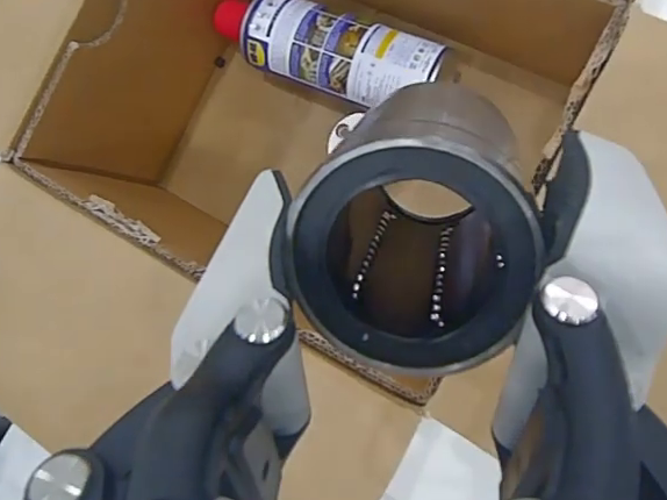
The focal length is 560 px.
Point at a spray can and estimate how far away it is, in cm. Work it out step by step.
Location: (286, 35)
Opposite edges: (315, 87), (338, 14)
Apparent size = √((338 - 315)² + (87 - 14)²) = 77 px
Actual size ≈ 5.7 cm
Distance from the camera = focal length × actual size / apparent size = 560 × 5.7 / 77 = 41.5 cm
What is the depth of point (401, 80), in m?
0.394
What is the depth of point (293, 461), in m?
0.279
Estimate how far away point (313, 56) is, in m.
0.414
